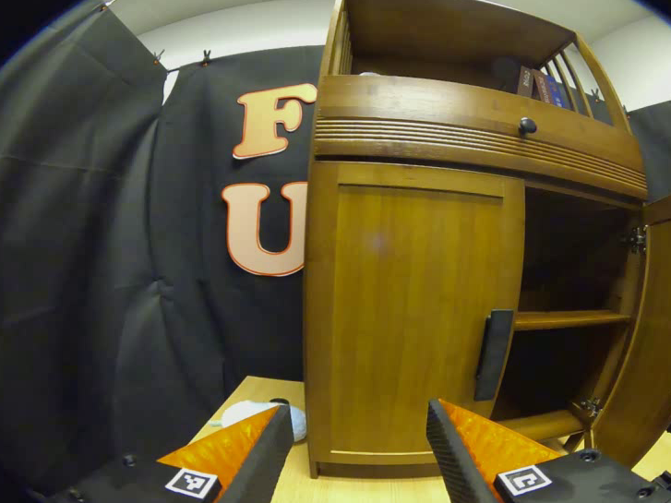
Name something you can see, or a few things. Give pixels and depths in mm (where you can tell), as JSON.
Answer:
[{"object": "white soft toy", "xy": [238, 413]}, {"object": "shoe cabinet", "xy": [478, 136], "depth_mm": 186}, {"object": "small dark knob", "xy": [527, 126], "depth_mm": 171}]

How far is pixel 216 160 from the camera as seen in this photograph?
1.693ft

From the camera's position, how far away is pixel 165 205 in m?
0.50

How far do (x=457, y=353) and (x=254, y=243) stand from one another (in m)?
0.41

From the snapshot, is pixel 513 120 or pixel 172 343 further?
pixel 172 343

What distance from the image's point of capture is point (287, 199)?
509 millimetres

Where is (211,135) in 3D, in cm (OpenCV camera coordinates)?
(-25.0, -26.8, 51.7)

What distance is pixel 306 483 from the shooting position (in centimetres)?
20.5

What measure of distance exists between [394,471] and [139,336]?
0.47 metres

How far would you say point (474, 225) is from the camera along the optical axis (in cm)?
18.9

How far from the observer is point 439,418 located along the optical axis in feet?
0.34

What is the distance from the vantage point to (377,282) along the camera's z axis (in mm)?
194

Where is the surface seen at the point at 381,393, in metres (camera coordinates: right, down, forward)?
(0.033, 0.121, 0.196)

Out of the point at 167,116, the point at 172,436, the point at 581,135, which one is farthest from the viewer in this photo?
the point at 167,116

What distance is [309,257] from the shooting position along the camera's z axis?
198mm

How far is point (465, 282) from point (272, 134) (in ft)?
1.55

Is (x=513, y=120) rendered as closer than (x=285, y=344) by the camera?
Yes

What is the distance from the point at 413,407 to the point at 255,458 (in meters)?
0.16
